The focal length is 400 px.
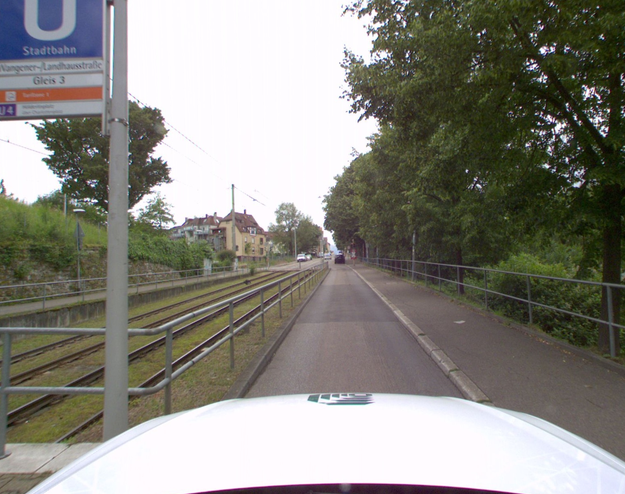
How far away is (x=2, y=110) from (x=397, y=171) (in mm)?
12274

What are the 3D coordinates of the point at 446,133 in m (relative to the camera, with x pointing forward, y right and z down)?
(5.21, 1.83, -1.51)

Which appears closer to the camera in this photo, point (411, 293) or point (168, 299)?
point (411, 293)

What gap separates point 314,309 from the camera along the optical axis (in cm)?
1071

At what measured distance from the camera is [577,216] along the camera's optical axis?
16.7 feet

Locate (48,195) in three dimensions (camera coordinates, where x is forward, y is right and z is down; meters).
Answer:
(74.30, -47.28, -9.13)

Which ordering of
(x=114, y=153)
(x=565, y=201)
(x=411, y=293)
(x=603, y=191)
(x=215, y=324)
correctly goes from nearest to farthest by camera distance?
1. (x=114, y=153)
2. (x=603, y=191)
3. (x=565, y=201)
4. (x=411, y=293)
5. (x=215, y=324)

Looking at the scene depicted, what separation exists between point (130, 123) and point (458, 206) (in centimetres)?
1108

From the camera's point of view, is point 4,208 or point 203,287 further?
point 203,287

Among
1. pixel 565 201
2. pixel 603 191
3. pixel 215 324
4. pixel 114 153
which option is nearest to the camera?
pixel 114 153

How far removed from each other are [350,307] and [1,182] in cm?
7808

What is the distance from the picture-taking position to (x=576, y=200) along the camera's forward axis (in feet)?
19.9

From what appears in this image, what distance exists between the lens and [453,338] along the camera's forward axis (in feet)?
20.3

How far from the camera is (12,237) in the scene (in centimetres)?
1634

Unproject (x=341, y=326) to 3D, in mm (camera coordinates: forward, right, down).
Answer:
(8178, 629, 1619)

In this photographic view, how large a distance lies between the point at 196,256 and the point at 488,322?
29.9 meters

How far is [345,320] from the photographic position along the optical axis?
29.2 ft

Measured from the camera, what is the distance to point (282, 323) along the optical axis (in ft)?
27.3

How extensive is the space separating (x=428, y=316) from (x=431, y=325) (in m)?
1.04

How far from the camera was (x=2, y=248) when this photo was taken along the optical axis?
51.7ft

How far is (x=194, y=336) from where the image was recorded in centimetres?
1236

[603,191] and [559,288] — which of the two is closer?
[603,191]

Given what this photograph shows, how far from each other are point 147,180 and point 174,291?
584 inches
